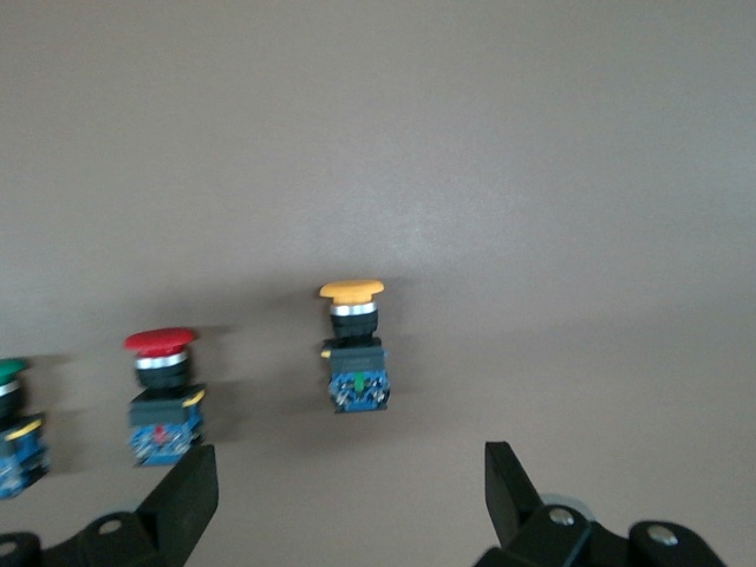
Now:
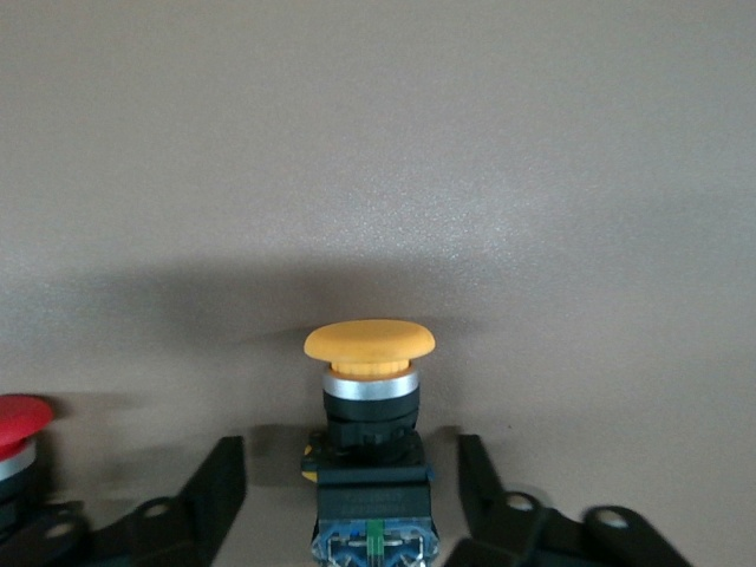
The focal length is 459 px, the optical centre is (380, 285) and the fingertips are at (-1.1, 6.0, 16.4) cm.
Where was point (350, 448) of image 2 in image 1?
[344, 338]
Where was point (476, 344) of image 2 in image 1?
[411, 290]
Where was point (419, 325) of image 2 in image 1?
[377, 280]
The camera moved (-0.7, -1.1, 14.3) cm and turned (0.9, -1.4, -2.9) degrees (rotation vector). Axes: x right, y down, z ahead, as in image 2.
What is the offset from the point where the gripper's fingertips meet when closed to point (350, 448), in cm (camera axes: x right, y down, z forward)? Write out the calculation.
Same point in image 1: (344, 338)
Lens distortion: small
Without the rotation = (344, 338) rotated by (-0.9, 1.4, 2.9) degrees = (352, 344)
Disparity in y = 344 − 448 = -104 px
Pixels from centre = 344 − 285 = 59 px
Depth = (focal length × move down − pixels from centre × move ahead) / disparity = (459 × (-1.1) − 59 × 14.3) / (-104) = (-504.9 − 843.7) / (-104) = -1348.6 / (-104) = 13.0 cm
Right of the camera = (x − centre x) × depth / focal length = (350 − 380) × 13.0 / 459 = -0.8 cm
Down from the camera = (y − centre y) × depth / focal length = (448 − 285) × 13.0 / 459 = 4.6 cm
Offset = (right, down, depth) − fingertips = (-0.8, 4.6, 13.0) − (-1.1, 6.0, 16.4) = (0.3, -1.4, -3.4) cm
If I closed now, would that point be between the fingertips? maybe
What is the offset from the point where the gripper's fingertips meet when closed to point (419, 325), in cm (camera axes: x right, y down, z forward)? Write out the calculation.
Same point in image 1: (377, 280)
Lens distortion: small
Without the rotation = (377, 280) rotated by (-0.9, 1.4, 2.9) degrees = (388, 287)
Disparity in y = 287 − 325 = -38 px
Pixels from centre = 287 − 285 = 2 px
Depth = (focal length × move down − pixels from centre × move ahead) / disparity = (459 × (-1.1) − 2 × 14.3) / (-38) = (-504.9 − 28.6) / (-38) = -533.5 / (-38) = 14.0 cm
Right of the camera = (x − centre x) × depth / focal length = (419 − 380) × 14.0 / 459 = 1.2 cm
Down from the camera = (y − centre y) × depth / focal length = (325 − 285) × 14.0 / 459 = 1.2 cm
Offset = (right, down, depth) − fingertips = (1.2, 1.2, 14.0) − (-1.1, 6.0, 16.4) = (2.3, -4.8, -2.4) cm
If I closed now, would that point be between the fingertips? no
